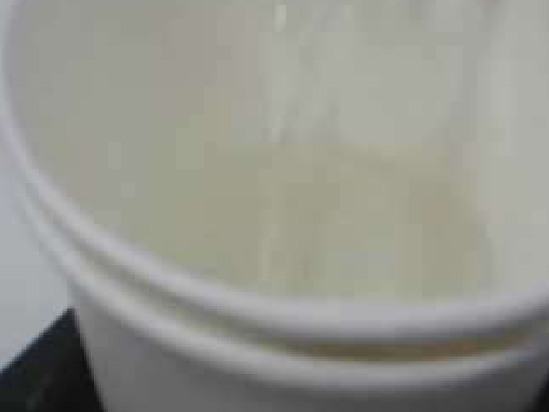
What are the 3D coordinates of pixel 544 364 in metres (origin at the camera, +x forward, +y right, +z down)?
(0.097, 0.031, 0.018)

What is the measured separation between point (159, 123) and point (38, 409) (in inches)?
1.82

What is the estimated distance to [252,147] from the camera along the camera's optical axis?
13.3 centimetres

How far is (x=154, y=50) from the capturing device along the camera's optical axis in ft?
0.371

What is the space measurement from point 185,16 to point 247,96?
18mm

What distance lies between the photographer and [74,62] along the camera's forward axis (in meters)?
0.102

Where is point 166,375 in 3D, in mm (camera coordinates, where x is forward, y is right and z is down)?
(78, -10, 15)

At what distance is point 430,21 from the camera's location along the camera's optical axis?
0.118 meters

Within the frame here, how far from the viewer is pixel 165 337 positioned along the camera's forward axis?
2.83 inches

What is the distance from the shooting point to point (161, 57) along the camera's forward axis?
0.376 ft

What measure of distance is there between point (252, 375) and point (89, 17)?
0.173ft

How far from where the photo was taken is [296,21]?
122 mm

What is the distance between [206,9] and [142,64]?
0.012 meters

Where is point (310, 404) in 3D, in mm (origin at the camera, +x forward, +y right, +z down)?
(73, 3, 17)

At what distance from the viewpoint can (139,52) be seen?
0.111 m

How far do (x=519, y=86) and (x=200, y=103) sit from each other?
0.150ft

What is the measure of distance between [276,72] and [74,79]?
3.5 centimetres

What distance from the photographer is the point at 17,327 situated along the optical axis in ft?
0.682
